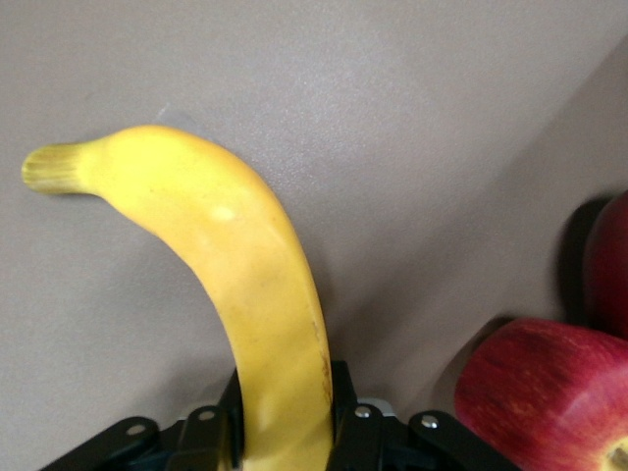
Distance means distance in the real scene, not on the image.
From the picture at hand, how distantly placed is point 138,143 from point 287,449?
115 mm

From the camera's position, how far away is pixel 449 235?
16.2cm

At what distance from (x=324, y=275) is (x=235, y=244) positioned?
1.87 inches

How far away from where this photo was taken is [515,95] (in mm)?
160

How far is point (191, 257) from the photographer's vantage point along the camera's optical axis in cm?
12.3

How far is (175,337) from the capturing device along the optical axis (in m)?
0.154

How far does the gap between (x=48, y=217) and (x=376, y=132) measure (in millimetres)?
133

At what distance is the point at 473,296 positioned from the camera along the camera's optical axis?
164 mm

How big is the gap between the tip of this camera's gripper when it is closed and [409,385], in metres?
0.051

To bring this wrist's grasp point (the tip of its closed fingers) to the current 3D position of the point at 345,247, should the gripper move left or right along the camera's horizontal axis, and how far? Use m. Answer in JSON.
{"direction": "right", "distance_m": 0.022}

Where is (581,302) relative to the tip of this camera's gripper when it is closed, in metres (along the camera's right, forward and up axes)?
(0.128, 0.003, 0.034)

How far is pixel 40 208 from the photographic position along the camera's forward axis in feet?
0.476

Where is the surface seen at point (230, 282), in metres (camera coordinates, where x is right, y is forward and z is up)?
(-0.028, 0.123, -0.014)

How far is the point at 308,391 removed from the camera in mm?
130

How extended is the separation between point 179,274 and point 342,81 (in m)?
0.102

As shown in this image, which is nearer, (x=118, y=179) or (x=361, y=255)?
(x=118, y=179)

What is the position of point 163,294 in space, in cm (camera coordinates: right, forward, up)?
(-6.2, 15.2, -2.2)

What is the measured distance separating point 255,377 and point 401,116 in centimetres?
11.5

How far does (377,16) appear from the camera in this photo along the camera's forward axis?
152 millimetres

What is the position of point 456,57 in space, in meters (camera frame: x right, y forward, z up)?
(0.058, 0.157, 0.076)

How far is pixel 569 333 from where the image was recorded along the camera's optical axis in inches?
5.06

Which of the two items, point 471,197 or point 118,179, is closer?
point 118,179

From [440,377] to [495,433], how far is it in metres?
0.043
